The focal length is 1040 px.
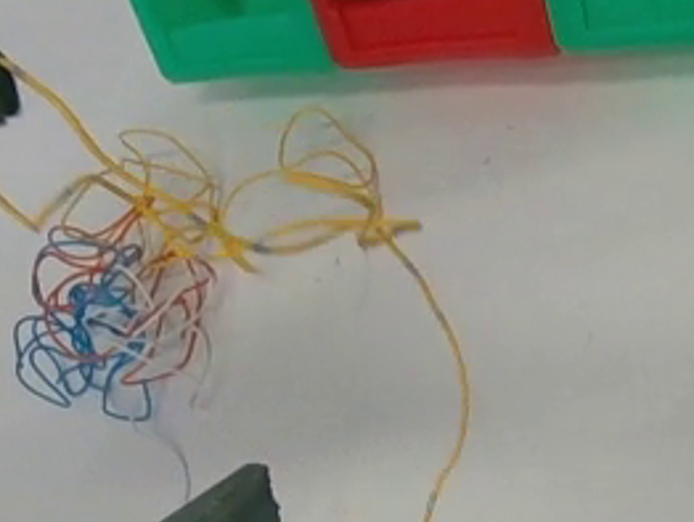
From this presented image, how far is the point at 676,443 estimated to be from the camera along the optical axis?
34.8 centimetres

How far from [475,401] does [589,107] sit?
0.131 metres

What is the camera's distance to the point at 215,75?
1.802 feet

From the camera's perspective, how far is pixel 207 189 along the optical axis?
56.2 centimetres

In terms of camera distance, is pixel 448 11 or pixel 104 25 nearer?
pixel 448 11

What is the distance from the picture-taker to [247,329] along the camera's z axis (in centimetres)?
50.6

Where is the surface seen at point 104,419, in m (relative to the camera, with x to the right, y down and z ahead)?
(-0.122, 0.082, 0.548)

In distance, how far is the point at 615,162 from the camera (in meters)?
0.407

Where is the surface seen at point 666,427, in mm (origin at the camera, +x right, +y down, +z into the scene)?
(113, 59, 353)

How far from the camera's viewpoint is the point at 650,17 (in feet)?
1.245

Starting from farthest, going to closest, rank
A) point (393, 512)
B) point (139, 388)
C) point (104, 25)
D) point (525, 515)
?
1. point (104, 25)
2. point (139, 388)
3. point (393, 512)
4. point (525, 515)

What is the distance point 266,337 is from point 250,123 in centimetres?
12.5

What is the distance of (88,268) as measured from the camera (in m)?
0.601

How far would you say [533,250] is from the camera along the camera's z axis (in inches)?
16.43

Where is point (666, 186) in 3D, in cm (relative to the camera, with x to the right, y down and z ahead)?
(12.3, -2.9, 38.9)

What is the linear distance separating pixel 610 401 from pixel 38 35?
1.663ft

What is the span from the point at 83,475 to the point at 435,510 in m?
0.219

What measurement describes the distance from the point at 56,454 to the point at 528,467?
0.285 meters

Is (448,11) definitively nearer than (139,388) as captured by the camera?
Yes

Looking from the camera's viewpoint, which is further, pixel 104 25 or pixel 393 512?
pixel 104 25

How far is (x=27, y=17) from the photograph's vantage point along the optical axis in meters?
0.751

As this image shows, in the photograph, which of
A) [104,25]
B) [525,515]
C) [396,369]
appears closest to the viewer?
[525,515]

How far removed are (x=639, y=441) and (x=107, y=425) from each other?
11.58 inches
